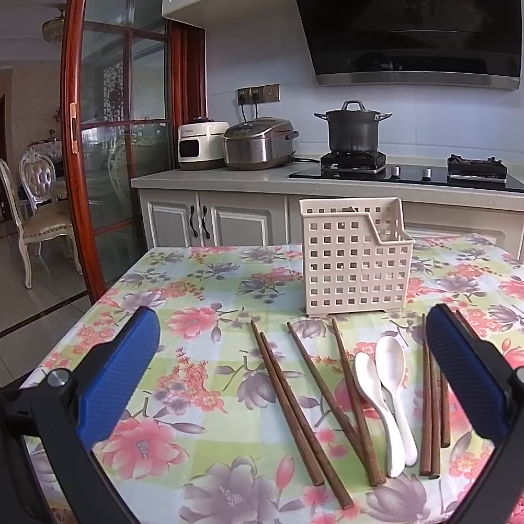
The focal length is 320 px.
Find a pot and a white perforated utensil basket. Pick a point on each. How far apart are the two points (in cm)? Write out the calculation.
Pot: pixel (353, 130), depth: about 111.6 cm
White perforated utensil basket: pixel (356, 243), depth: about 40.1 cm
Offset in the image plane: about 37.4 cm
Depth offset = 111.6 - 40.1 = 71.5 cm
Total distance = sqrt(offset in the image plane^2 + depth offset^2) = sqrt(37.4^2 + 71.5^2) = 80.7 cm
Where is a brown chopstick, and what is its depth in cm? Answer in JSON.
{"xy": [377, 477], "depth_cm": 18.4}
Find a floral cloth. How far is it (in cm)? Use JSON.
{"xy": [203, 458], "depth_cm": 21.1}
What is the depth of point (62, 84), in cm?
105.8
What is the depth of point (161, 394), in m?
0.283
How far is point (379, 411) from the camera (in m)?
0.242
